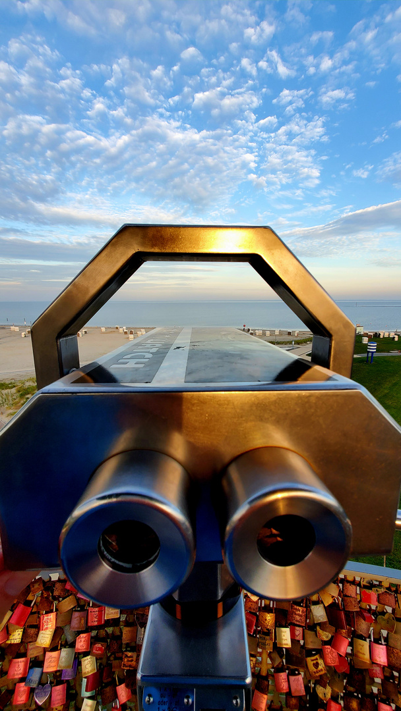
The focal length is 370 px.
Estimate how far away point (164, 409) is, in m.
0.212
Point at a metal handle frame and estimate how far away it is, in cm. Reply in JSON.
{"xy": [196, 250], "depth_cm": 27.3}
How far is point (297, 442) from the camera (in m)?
0.216
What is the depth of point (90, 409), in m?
0.210
